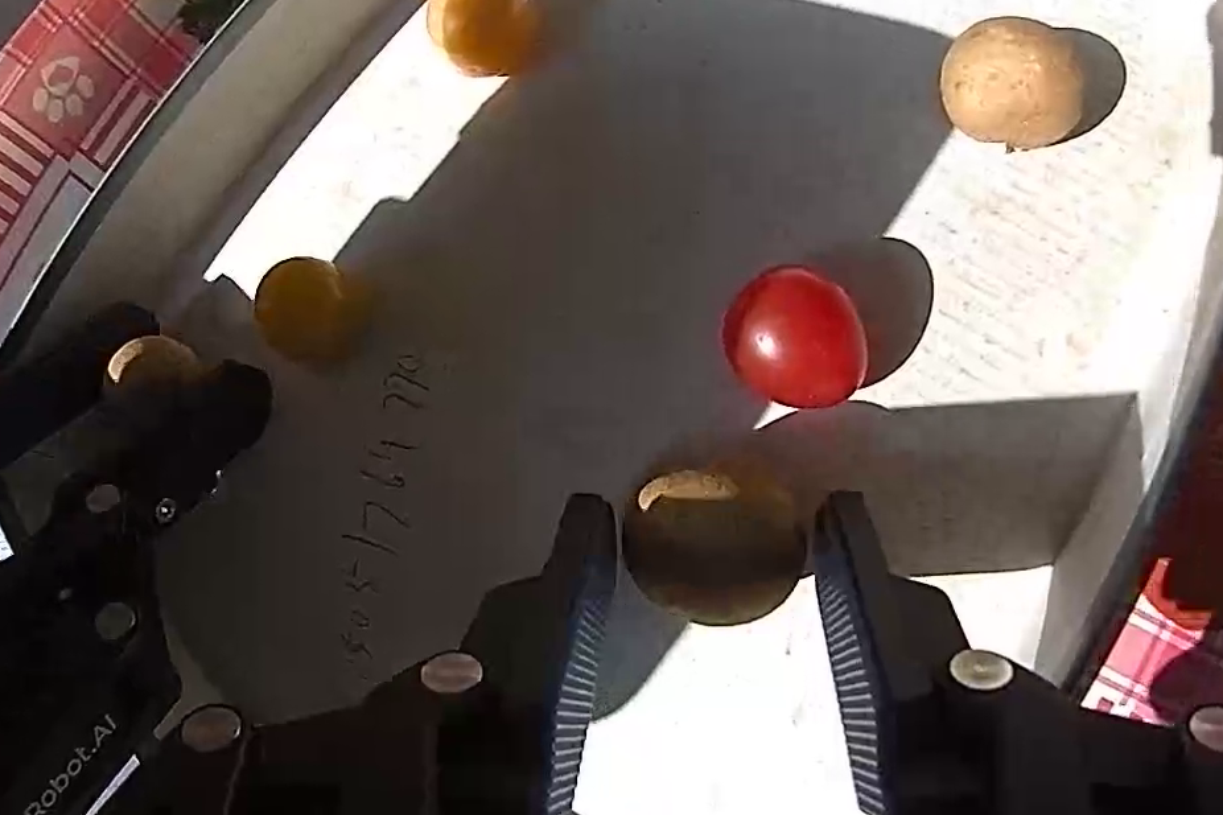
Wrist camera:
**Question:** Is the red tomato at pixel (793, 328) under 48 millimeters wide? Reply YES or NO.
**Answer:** YES.

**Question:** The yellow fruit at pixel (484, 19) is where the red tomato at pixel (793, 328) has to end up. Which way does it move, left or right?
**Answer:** Left.

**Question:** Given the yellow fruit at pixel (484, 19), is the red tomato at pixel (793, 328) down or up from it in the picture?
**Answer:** Down.

